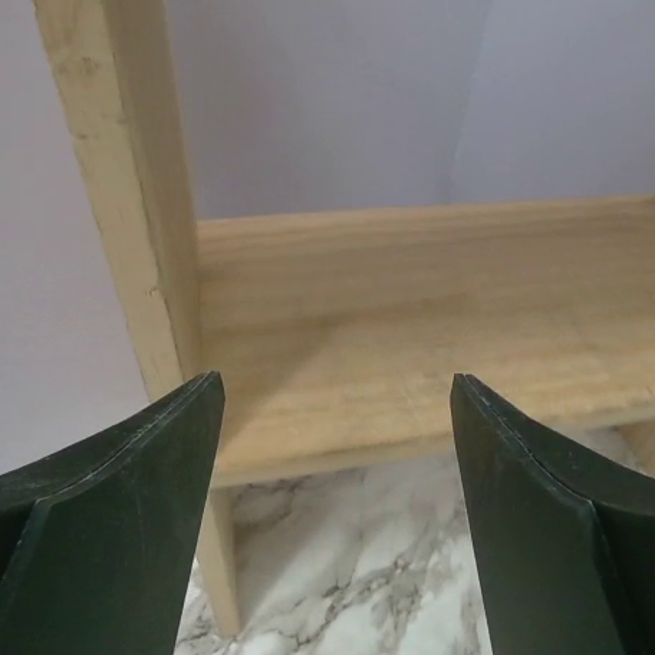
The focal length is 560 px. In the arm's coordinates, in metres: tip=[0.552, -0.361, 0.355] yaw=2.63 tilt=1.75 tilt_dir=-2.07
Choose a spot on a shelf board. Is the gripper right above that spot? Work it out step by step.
Shelf board: at (596, 310)
Going straight down, the gripper lands at: (327, 578)
Error right in the picture: about 0.158 m
Error up in the picture: about 0.166 m
Picture right, in the arm's axes = (cos(yaw), sin(yaw)) = (cos(2.63), sin(2.63)) = (-0.872, 0.490)
Picture up, in the arm's axes = (-sin(yaw), cos(yaw)) = (-0.490, -0.872)
Move = error right * picture right + error up * picture up = 0.158 * (-0.872, 0.490) + 0.166 * (-0.490, -0.872) = (-0.219, -0.067) m
New position = tip + move = (0.552, -0.361) + (-0.219, -0.067) = (0.333, -0.428) m
Length of the move = sqrt((-0.219)^2 + (-0.067)^2) = 0.229 m
Lined up (within 0.02 m)? 0.229 >= 0.02, so no
